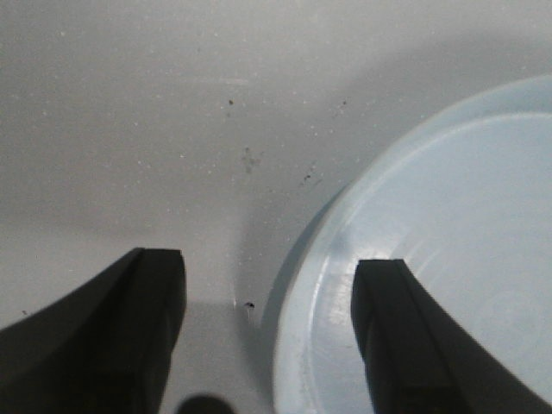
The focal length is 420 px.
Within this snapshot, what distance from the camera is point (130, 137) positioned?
5.30 inches

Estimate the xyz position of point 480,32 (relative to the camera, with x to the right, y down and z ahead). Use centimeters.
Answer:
(6.8, -5.2, 14.1)

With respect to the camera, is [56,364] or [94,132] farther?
[94,132]

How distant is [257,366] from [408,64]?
0.12m

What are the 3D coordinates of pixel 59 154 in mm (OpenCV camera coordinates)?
(-68, -10, 133)

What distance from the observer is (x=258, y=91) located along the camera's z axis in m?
0.14

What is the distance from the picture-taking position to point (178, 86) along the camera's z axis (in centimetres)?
13.3

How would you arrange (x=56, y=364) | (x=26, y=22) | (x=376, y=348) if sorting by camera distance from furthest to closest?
(x=26, y=22) > (x=376, y=348) > (x=56, y=364)

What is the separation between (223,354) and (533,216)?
0.12m

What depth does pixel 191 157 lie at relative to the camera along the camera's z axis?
138mm

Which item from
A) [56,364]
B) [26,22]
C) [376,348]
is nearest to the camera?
[56,364]

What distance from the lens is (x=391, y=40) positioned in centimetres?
13.8

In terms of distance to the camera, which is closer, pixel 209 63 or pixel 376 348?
pixel 376 348

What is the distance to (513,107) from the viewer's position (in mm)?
147

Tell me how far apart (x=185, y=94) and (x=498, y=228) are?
0.12m

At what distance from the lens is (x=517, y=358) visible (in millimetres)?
166

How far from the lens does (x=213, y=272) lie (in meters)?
0.14

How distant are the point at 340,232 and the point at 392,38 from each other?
67 millimetres

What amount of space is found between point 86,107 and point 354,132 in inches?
3.37

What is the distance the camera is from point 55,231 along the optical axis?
0.450ft

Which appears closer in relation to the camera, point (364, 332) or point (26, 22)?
point (364, 332)

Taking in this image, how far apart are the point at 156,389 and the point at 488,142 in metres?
0.13

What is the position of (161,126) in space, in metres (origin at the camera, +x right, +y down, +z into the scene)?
(-0.037, -0.020, 0.135)
